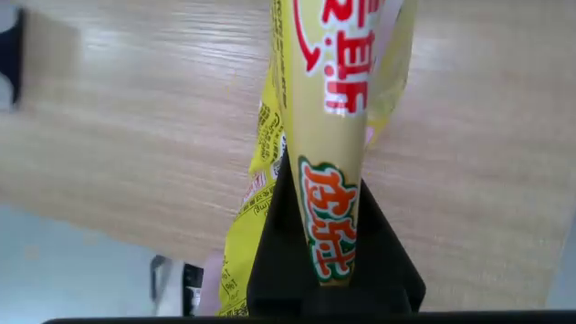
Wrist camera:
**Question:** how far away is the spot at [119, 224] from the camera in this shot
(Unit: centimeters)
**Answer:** 31.3cm

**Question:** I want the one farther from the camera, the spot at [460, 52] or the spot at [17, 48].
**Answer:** the spot at [17, 48]

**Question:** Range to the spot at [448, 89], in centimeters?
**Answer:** 22.8cm

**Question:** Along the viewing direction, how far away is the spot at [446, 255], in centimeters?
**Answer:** 23.6cm

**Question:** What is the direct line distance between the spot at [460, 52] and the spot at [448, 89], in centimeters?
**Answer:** 2.9cm

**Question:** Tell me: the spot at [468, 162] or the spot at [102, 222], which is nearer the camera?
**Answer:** the spot at [468, 162]

